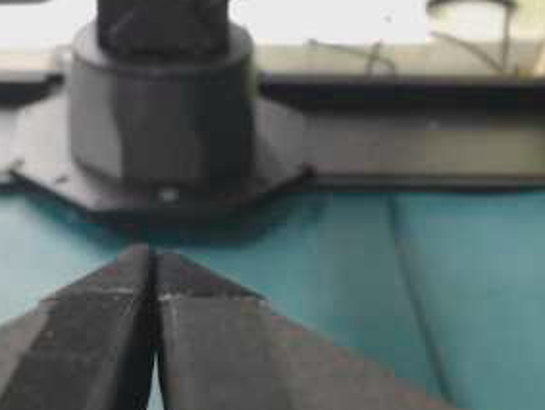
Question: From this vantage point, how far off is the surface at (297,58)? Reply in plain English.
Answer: Close to 1109 millimetres.

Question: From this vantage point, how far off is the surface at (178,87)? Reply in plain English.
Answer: Close to 656 millimetres.

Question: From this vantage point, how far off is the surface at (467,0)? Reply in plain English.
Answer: Close to 1347 millimetres.

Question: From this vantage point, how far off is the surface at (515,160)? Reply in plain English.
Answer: Close to 796 millimetres.

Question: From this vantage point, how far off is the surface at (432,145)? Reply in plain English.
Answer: Close to 807 millimetres.

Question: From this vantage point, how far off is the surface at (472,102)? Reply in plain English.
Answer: Close to 860 millimetres.

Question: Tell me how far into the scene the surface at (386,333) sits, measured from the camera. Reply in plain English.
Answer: It's about 618 millimetres away.

